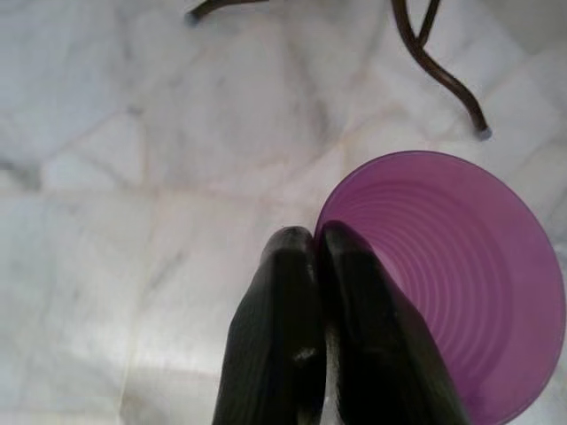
For this image, determine the depth of point (184,158). Measure in cm. Answer: 68.4 centimeters
Guess how far point (16,46) is from the lens. Measure in cm. Answer: 78.2 centimeters
Is point (61,329) nearer to the camera than point (37,32), or the other way round? Answer: point (61,329)
